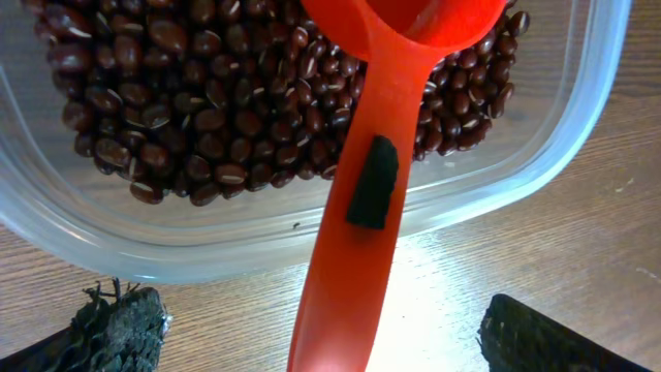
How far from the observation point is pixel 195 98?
8.4 centimetres

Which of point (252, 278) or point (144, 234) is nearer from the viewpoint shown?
point (144, 234)

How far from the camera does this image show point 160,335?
94 mm

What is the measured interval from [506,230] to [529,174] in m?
0.124

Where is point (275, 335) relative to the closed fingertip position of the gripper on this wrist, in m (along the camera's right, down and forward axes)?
(-0.027, 0.042, 0.077)

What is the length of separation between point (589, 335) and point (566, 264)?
8.9cm

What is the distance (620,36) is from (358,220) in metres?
0.096

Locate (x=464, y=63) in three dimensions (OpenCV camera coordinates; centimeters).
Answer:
(4.7, -4.1, 11.4)

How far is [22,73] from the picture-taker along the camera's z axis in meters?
0.066

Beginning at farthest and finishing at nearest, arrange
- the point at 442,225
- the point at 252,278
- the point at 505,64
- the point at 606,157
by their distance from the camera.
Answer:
the point at 606,157
the point at 252,278
the point at 505,64
the point at 442,225

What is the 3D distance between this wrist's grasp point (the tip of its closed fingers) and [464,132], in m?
0.075

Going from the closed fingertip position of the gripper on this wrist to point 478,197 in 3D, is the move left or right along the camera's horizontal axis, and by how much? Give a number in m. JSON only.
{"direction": "right", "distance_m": 0.044}

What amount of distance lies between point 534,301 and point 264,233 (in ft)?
0.778

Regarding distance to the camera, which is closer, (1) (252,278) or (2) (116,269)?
(2) (116,269)

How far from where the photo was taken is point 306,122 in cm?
10.0

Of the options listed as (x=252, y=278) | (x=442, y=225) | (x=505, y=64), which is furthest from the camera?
(x=252, y=278)

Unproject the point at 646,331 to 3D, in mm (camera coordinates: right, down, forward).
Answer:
(291, 133, 305)

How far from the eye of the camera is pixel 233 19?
83mm

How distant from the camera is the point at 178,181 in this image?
87 mm

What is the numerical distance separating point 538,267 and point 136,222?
0.813 ft

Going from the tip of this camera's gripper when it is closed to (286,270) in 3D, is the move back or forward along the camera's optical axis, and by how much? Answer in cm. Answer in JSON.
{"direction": "forward", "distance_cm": 6.9}

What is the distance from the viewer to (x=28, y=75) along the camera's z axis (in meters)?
0.068

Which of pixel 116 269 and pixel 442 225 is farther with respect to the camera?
pixel 442 225

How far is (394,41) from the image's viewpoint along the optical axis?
7.1cm

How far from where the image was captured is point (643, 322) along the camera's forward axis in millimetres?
300

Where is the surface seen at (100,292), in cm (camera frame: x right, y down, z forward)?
(-9.5, 4.5, 13.8)
